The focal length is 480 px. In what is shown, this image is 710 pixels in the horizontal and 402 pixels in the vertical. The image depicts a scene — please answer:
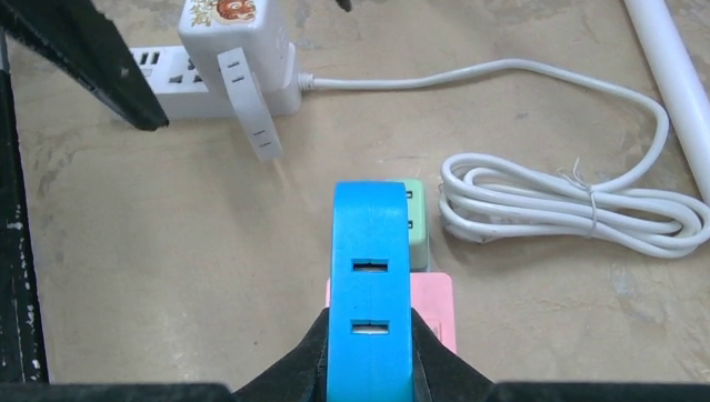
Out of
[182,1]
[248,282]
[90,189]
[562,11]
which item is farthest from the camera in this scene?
[182,1]

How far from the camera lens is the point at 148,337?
12.28 inches

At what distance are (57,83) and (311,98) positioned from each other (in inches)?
8.92

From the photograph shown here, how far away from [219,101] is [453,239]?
8.08 inches

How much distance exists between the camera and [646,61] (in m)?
0.376

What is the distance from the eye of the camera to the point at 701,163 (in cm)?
30.7

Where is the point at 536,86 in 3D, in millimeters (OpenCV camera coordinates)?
(142, -90, 376)

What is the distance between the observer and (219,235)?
1.124 ft

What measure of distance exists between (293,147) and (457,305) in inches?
6.71

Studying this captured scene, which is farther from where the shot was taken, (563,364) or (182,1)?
(182,1)

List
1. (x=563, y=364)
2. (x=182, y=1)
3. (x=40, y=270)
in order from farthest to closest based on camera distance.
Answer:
(x=182, y=1) > (x=40, y=270) > (x=563, y=364)

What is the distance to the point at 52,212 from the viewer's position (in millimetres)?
368

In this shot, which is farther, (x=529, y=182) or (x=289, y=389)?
(x=529, y=182)

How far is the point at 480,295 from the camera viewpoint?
11.82 inches

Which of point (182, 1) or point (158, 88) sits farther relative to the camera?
point (182, 1)

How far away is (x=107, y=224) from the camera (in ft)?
1.171

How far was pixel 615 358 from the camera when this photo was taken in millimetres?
273

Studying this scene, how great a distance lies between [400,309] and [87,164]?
36.6 cm

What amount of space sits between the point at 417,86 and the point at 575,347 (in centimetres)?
22.4

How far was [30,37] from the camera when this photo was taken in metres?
0.179

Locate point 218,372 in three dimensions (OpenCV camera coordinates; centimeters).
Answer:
(-8.4, 10.6, 29.6)

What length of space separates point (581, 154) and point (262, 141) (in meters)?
0.224

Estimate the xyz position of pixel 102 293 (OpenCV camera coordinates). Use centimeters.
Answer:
(-17.1, 6.3, 33.1)
